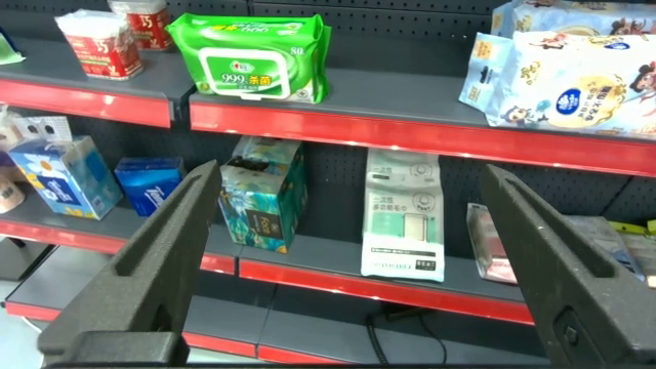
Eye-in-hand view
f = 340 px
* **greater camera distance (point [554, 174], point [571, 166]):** point [554, 174]
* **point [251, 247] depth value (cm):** 75.2
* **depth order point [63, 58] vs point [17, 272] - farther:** point [17, 272]
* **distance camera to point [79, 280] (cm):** 103.6
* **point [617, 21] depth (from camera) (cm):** 45.8
